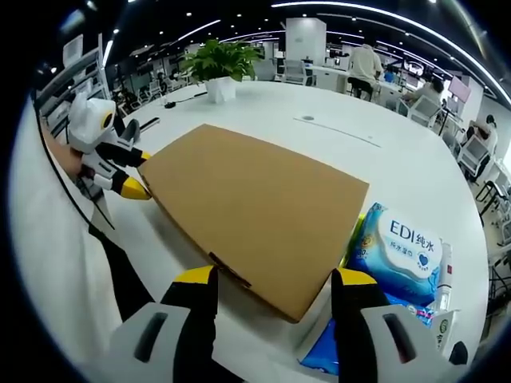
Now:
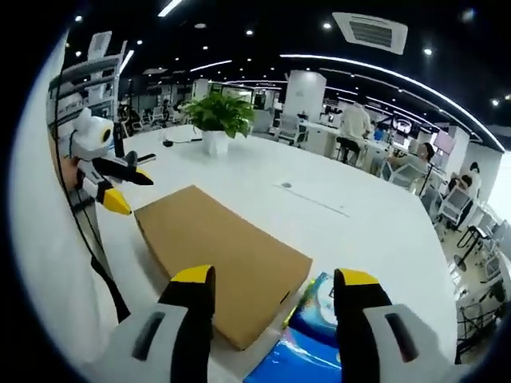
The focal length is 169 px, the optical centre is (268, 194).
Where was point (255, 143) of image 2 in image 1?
[264, 86]
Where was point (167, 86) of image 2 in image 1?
[157, 61]
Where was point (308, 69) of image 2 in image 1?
[305, 16]
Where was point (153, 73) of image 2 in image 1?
[140, 53]
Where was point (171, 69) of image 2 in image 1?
[157, 44]
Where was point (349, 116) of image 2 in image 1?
[357, 56]
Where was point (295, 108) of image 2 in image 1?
[298, 54]
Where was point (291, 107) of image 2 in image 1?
[293, 53]
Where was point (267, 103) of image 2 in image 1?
[266, 54]
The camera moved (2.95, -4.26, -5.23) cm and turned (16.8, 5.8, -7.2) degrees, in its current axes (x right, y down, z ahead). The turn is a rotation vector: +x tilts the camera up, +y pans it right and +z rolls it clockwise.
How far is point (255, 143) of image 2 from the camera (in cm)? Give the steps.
In image 1: (264, 86)
Lens distortion: too large to triangulate
Depth ~ 111.6 cm
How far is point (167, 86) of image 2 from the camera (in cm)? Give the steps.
In image 1: (157, 61)
Lens distortion: too large to triangulate
Depth ~ 423.9 cm
